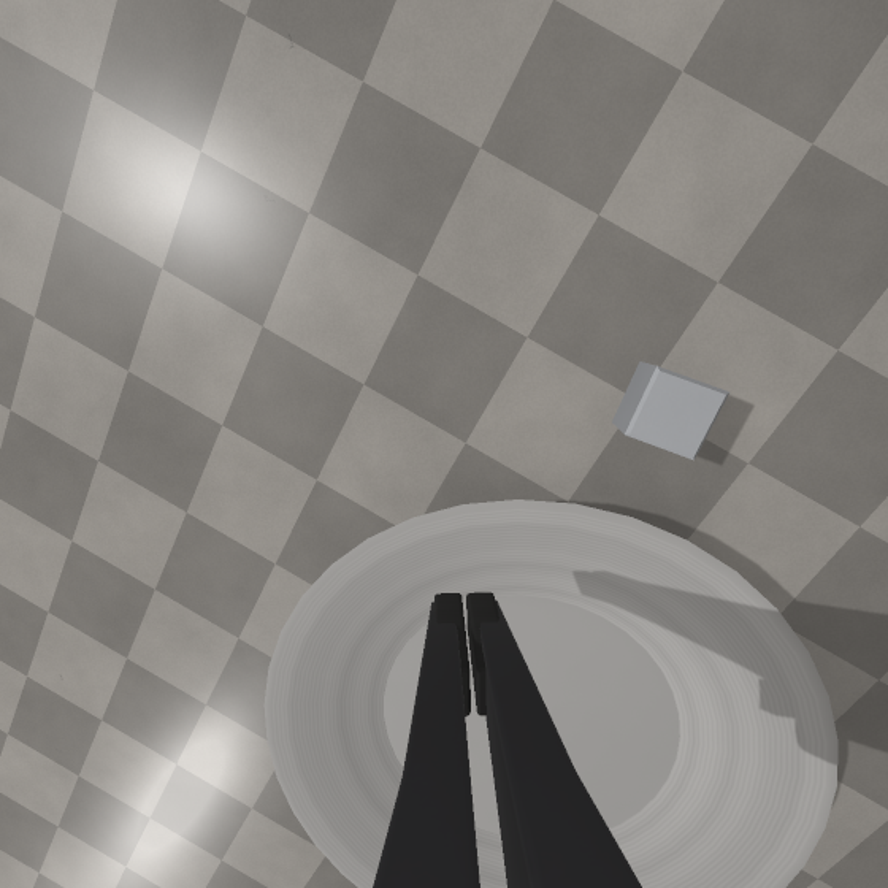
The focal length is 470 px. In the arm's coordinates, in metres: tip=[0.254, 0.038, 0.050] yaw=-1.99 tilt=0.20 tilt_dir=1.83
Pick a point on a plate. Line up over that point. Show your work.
Plate: at (612, 668)
Where the gripper would land: (478, 535)
Error right in the image ≈ 0.048 m
Error up in the image ≈ -0.056 m
Image right, in the arm's axes = (cos(yaw), sin(yaw)) = (cos(-1.99), sin(-1.99)) = (-0.407, -0.913)
Image up, in the arm's axes = (-sin(yaw), cos(yaw)) = (0.913, -0.407)
Move = error right * image right + error up * image up = 0.048 * (-0.407, -0.913) + (-0.056) * (0.913, -0.407) = (-0.071, -0.021) m
Target = tip + move = (0.254, 0.038) + (-0.071, -0.021) = (0.183, 0.017) m
Distance to move = sqrt((-0.071)^2 + (-0.021)^2) = 0.074 m
Lined up to begin with (within 0.02 m)? 0.074 >= 0.02, so no
